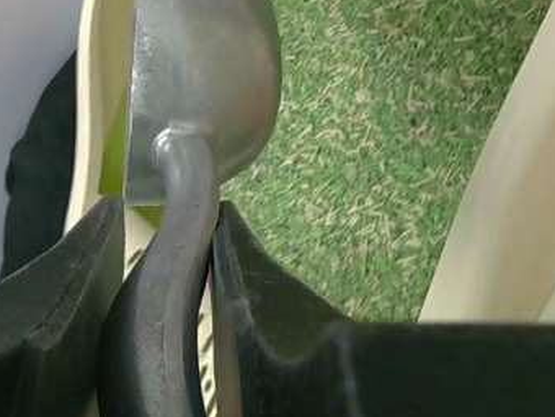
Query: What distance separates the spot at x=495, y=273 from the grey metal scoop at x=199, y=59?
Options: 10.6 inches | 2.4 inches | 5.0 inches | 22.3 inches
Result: 5.0 inches
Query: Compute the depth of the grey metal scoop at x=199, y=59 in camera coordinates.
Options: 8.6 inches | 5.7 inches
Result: 5.7 inches
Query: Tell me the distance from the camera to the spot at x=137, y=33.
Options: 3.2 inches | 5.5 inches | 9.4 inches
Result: 5.5 inches
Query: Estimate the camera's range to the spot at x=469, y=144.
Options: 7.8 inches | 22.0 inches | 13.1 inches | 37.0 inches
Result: 13.1 inches
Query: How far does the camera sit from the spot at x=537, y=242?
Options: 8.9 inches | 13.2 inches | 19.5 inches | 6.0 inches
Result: 8.9 inches
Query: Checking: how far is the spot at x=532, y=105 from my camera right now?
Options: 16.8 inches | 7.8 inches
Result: 7.8 inches
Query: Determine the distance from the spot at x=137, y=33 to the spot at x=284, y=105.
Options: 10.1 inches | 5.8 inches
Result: 10.1 inches
